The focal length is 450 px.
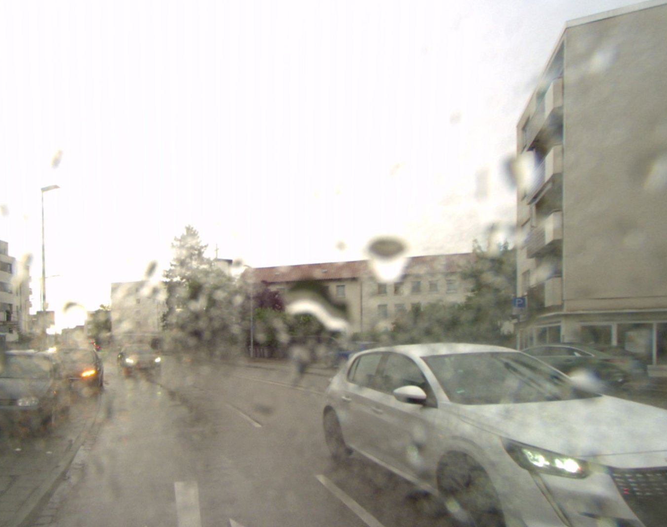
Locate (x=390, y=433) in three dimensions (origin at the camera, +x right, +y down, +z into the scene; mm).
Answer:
(525, 1624, 4311)

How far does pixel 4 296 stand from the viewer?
52.9 metres

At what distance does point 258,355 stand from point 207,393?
91.2ft

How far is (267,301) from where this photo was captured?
5032 centimetres

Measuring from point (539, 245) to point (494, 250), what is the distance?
10.7 meters

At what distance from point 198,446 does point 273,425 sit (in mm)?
2052

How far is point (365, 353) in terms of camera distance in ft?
77.6

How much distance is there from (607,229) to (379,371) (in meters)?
19.4

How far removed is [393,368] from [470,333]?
32.7 m

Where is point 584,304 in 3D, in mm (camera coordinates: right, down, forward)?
(9790, 1957, 21313)

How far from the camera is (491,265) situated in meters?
37.8

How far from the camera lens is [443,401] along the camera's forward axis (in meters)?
4.53

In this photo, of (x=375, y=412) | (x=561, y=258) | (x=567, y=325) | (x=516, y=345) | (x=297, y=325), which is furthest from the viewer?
(x=297, y=325)

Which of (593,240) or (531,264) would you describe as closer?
(593,240)

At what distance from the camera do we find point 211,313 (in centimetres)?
4469

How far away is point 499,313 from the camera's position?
3687cm

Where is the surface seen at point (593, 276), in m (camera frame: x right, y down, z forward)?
(10.03, 0.84, 21.38)

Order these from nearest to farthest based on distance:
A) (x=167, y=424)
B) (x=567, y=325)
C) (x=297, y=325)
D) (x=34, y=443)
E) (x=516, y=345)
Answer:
(x=34, y=443) < (x=167, y=424) < (x=567, y=325) < (x=516, y=345) < (x=297, y=325)

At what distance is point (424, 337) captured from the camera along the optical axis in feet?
121

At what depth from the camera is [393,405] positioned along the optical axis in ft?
13.4

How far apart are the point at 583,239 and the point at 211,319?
127 ft

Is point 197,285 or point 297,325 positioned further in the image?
point 197,285

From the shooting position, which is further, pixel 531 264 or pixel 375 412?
pixel 531 264
